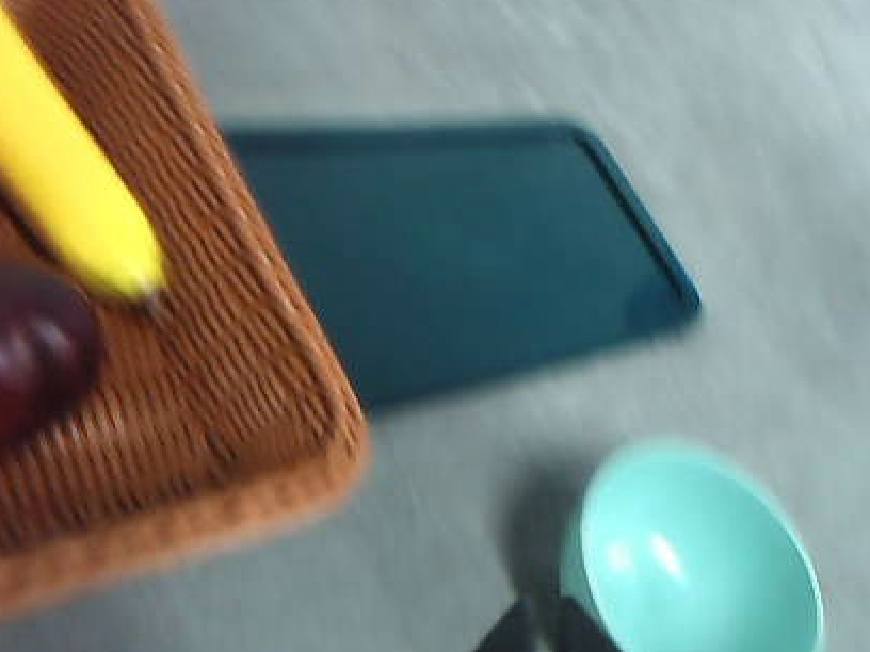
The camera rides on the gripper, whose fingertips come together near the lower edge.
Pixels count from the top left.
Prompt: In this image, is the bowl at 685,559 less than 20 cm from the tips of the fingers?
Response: No.

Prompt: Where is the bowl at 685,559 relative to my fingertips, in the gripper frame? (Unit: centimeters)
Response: Move 6.5 cm right, 16.5 cm down and 30.2 cm forward.

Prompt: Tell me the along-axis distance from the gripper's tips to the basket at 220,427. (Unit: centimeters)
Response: About 23.7 cm along the axis.

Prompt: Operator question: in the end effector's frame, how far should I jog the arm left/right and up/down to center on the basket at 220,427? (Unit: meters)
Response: Go 0.125 m left and 0.070 m down.

